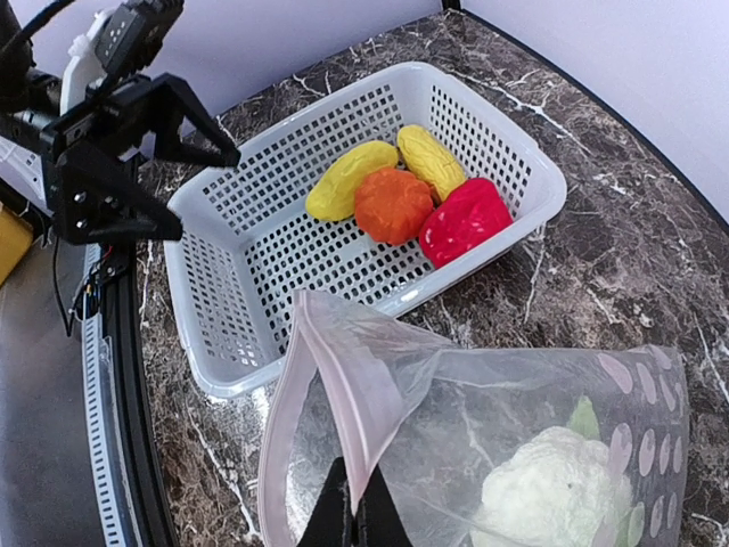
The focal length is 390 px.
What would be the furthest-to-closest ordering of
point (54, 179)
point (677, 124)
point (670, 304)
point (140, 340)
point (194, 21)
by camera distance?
1. point (194, 21)
2. point (140, 340)
3. point (677, 124)
4. point (670, 304)
5. point (54, 179)

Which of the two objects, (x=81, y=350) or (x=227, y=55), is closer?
(x=81, y=350)

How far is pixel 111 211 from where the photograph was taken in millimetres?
201

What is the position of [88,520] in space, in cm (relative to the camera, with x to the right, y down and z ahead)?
(-34.8, 32.2, 35.7)

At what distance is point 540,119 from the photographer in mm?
447

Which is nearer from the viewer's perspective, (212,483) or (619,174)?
(212,483)

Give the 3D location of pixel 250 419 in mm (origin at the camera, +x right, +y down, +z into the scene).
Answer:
(-107, 150, 373)

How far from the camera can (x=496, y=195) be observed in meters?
0.329

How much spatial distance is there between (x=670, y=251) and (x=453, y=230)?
0.815 ft

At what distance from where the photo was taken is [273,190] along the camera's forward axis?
452 mm

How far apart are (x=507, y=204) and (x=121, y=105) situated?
33.9 cm

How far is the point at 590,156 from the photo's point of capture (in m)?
0.400

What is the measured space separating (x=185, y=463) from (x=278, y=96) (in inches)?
23.09

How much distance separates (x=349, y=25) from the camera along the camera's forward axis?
2.080ft

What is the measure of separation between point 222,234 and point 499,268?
0.318m

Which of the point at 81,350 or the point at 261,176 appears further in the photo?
the point at 81,350

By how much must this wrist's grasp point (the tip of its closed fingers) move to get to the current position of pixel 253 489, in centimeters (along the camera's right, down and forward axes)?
(-9.9, 16.0, 24.3)

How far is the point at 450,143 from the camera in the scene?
16.30 inches

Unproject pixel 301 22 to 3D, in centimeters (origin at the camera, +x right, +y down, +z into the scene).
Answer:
(-9.5, -45.7, 60.4)

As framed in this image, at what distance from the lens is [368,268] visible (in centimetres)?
41.0

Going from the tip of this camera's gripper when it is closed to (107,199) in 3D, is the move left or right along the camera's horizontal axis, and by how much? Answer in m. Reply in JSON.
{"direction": "left", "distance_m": 0.146}

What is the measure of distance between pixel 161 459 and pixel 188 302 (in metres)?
0.205

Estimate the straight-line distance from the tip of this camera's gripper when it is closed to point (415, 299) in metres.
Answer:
0.187

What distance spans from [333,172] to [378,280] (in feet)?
0.419

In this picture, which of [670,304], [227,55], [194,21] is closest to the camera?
[670,304]

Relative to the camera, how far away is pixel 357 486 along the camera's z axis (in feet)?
0.247

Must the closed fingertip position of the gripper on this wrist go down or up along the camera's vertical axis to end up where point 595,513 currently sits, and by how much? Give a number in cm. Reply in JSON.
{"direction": "down", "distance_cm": 9.6}
